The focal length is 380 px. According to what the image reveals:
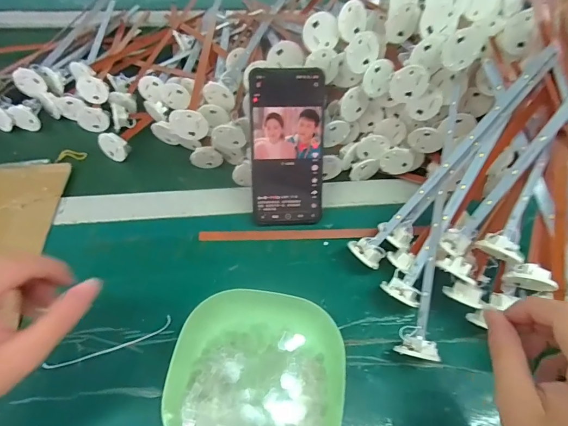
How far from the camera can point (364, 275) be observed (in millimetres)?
395

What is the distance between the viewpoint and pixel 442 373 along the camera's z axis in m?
0.346

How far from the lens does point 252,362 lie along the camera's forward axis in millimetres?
341

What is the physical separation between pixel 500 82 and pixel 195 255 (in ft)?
1.148

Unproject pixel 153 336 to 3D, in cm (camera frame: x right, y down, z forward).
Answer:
(-12.3, 11.6, 35.5)

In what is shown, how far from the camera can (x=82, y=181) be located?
46.0 centimetres

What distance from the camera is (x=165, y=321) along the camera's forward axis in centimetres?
36.2

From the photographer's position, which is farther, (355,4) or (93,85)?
(93,85)

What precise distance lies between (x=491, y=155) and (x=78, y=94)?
1.663 ft

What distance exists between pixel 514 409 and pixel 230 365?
0.216m

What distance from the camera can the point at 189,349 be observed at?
33.2 cm

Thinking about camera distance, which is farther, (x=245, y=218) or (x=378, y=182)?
(x=378, y=182)

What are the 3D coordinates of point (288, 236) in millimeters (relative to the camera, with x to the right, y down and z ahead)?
(5, 26, 422)

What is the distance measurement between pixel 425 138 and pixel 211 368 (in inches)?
13.16

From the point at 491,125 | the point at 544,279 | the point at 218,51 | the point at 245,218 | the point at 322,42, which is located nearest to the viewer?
the point at 544,279

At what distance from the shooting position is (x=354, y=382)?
343 millimetres

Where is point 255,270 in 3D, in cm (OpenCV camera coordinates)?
(-2.9, 6.1, 39.6)

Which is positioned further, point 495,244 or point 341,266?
point 341,266

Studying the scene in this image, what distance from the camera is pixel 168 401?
301mm

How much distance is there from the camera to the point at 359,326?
36.9 cm

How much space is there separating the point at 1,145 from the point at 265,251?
0.392 meters

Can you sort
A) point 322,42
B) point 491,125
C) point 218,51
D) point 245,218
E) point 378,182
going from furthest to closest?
point 218,51 > point 378,182 > point 245,218 > point 322,42 > point 491,125

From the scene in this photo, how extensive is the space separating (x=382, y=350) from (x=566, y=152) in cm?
23.4
